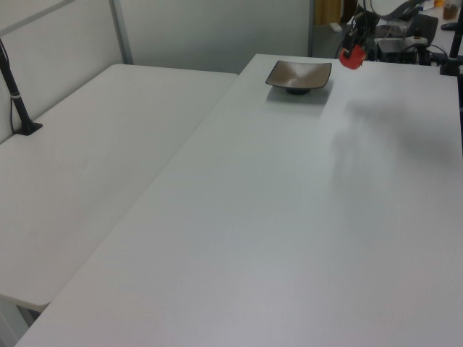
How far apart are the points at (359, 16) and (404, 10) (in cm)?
21.1
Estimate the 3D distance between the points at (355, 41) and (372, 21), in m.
0.083
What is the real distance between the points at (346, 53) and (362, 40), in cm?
7.5
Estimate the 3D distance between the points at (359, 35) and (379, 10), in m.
0.222
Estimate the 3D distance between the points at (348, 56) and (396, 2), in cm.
31.9
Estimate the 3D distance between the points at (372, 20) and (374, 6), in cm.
16.2
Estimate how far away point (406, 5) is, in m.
1.050
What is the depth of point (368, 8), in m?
1.223
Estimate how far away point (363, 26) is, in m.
1.277
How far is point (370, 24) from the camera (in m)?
1.267
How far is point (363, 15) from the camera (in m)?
1.254
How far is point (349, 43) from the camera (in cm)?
130.9
